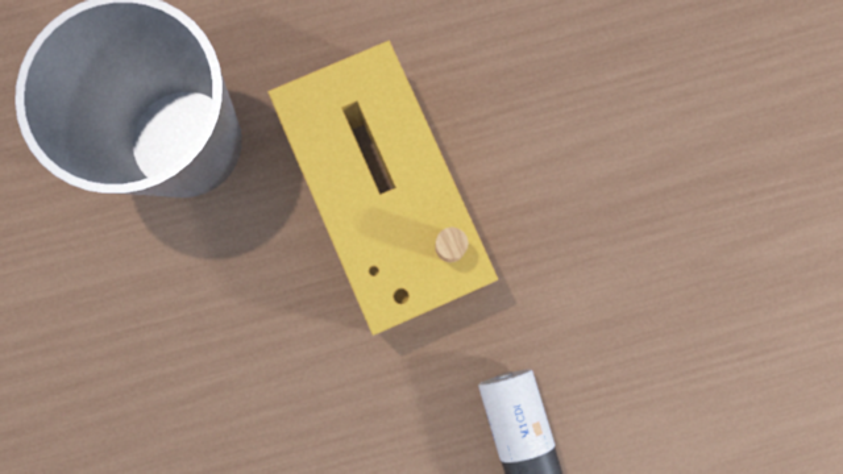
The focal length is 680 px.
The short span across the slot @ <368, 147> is 0.8 centimetres.
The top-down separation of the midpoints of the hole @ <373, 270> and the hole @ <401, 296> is 1.6 centimetres.
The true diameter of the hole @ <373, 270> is 0.5 centimetres.
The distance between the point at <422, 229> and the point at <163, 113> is 14.9 centimetres.
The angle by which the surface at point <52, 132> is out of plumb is 9°.
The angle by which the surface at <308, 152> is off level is 0°.
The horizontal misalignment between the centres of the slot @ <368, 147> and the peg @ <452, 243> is 5.8 centimetres.
